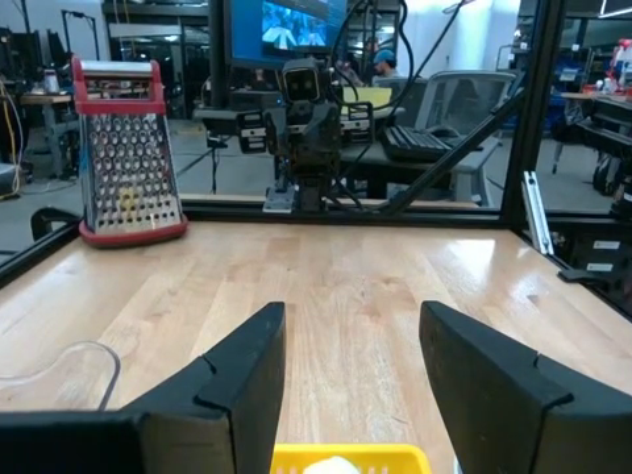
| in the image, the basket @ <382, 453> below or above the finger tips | below |
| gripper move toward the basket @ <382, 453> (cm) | right: 2.7 / down: 12.6 / forward: 7.5 |
